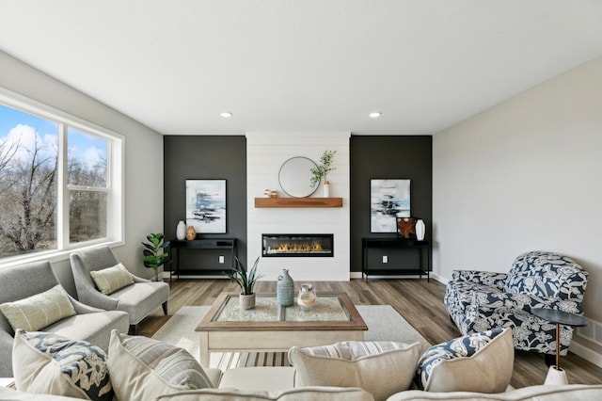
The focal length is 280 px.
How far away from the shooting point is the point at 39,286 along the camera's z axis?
227 cm

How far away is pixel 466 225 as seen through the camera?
424 centimetres

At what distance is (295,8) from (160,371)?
2.02m

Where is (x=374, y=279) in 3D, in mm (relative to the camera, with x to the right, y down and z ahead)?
(1337, 1422, 5117)

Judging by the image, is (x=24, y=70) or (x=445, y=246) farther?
(x=445, y=246)

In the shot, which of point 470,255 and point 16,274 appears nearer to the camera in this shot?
point 16,274

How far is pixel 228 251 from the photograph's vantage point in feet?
16.9

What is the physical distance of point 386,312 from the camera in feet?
11.6

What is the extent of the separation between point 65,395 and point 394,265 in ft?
16.6

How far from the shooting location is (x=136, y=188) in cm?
434

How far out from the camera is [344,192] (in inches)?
199

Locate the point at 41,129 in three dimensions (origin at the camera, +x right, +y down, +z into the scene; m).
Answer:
(-2.56, -0.70, 2.79)

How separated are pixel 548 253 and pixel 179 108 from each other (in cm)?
447

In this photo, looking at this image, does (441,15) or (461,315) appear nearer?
(441,15)

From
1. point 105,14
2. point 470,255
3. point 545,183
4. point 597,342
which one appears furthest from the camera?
point 470,255

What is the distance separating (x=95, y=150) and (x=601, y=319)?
555 centimetres

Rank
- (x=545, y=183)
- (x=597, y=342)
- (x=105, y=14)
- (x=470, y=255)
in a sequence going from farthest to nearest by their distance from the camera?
(x=470, y=255), (x=545, y=183), (x=597, y=342), (x=105, y=14)

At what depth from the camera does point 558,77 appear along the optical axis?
2766mm

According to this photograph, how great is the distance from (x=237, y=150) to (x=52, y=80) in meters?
2.73

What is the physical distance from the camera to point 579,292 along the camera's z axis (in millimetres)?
2293

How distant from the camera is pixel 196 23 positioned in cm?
194

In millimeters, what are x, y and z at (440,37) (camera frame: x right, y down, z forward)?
(1033, -1207, 2090)

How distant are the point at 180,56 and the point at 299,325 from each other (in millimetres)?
2380
